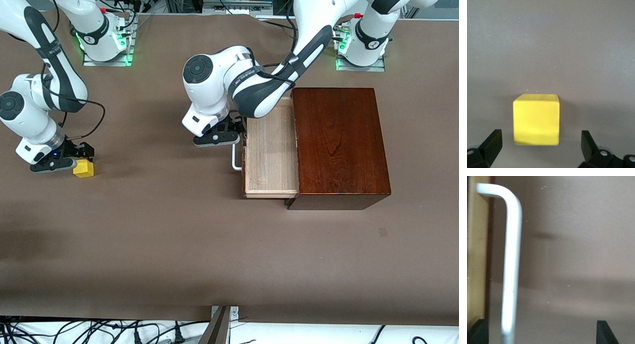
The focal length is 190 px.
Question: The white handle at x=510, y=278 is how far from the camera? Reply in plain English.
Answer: It's 14.1 cm away.

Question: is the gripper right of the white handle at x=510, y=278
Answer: Yep.

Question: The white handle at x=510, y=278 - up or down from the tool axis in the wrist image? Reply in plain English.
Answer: Up, in the image.

